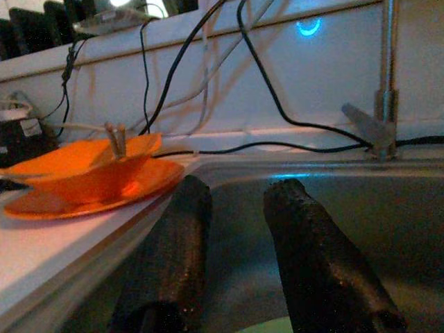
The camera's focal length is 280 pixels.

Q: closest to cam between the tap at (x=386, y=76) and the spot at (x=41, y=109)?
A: The tap at (x=386, y=76).
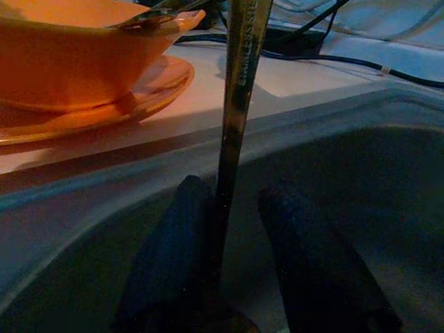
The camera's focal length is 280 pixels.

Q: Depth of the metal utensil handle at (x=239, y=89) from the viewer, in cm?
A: 7.5cm.
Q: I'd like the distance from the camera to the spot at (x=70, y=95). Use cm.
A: 16.2cm.
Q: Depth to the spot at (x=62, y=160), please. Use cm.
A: 13.5cm.
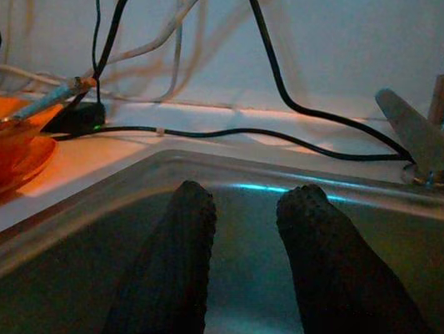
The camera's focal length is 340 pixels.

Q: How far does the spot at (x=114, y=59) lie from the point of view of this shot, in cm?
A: 43.2cm.
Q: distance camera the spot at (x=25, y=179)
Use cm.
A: 29.5cm.
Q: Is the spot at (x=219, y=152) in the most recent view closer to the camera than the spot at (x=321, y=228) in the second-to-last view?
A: No.
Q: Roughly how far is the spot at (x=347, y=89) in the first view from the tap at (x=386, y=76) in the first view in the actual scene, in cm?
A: 5.8cm.
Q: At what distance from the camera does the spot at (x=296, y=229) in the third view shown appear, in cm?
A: 8.9cm.
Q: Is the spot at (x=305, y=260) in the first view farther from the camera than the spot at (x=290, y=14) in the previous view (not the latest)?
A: No.
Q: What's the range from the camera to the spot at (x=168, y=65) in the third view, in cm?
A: 42.1cm.
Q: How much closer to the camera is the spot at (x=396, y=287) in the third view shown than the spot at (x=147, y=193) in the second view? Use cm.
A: 6.8cm.
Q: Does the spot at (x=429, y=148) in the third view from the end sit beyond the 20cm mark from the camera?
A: Yes.
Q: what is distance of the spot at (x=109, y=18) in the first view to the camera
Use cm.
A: 46.0cm.
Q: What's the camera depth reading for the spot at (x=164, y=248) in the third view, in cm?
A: 7.1cm.
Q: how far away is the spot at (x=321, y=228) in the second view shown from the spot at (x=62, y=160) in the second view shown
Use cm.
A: 12.2cm.
